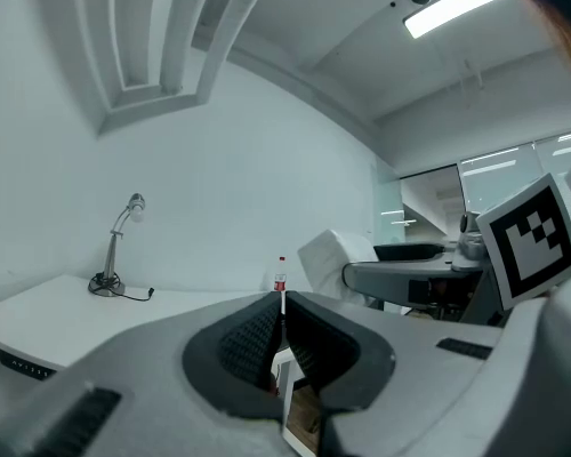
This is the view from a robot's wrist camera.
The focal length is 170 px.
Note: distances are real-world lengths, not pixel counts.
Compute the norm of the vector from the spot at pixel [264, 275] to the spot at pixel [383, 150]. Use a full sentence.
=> The estimated distance from the spot at pixel [383, 150] to the spot at pixel [264, 275] is 277.1 cm.
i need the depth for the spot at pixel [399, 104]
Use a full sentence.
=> From where the picture was taken, the spot at pixel [399, 104] is about 216.3 cm away.
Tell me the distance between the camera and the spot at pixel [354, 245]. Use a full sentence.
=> The camera's distance to the spot at pixel [354, 245] comes out to 18.1 cm.
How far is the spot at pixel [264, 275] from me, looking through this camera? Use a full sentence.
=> The range from the camera to the spot at pixel [264, 275] is 106.4 cm.
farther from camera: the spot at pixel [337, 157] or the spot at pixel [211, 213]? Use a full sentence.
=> Seen from the camera, of the spot at pixel [337, 157] and the spot at pixel [211, 213] the further one is the spot at pixel [337, 157].
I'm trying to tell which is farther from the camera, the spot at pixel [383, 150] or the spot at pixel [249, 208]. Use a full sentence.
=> Out of the spot at pixel [383, 150] and the spot at pixel [249, 208], the one further from the camera is the spot at pixel [383, 150].
